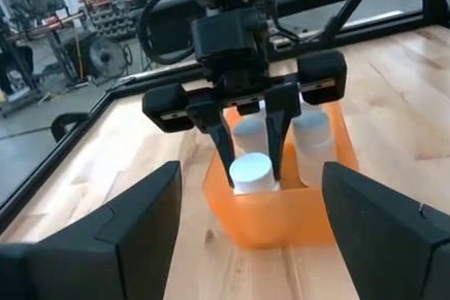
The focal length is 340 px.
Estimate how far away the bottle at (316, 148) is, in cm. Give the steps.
Physical span ~ 3.8 cm
Opposite edges: (295, 151), (335, 146)
Span in pixels = sqrt((335 - 295)**2 + (151 - 146)**2) = 40 px
Distance = focal length * physical span / span in pixels = 340 * 3.8 / 40 = 32.3 cm
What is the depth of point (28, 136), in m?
2.998
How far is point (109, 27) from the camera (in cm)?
376.0
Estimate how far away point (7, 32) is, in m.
3.559
